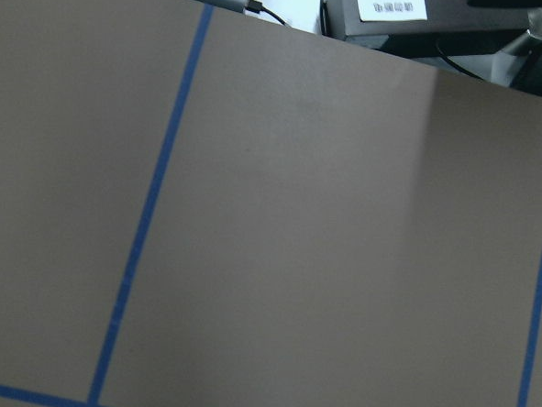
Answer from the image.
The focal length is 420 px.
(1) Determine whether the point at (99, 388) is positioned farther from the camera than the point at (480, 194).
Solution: No
